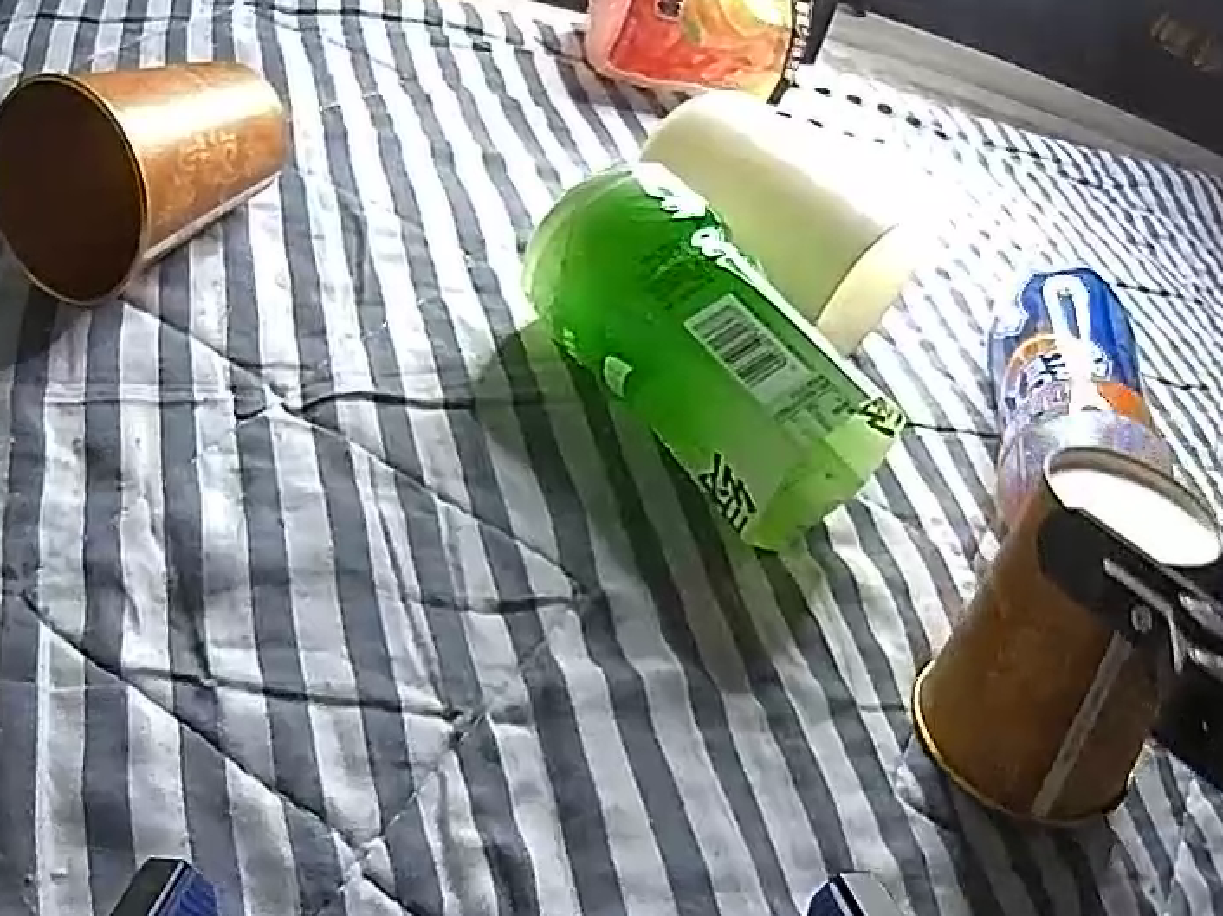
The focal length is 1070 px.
Give the true size of the green bottle seen at (x=647, y=291) along its longest axis.
=> Roughly 5.0 inches
How far back from the lens is the cream cylinder seen at (x=820, y=206)?
=> Roughly 13.6 inches
Set the gripper width for the green bottle seen at (x=647, y=291): how wide is it?
=> Roughly 2.2 inches
Estimate the distance between the camera and the green bottle seen at (x=647, y=291).
=> Roughly 12.1 inches
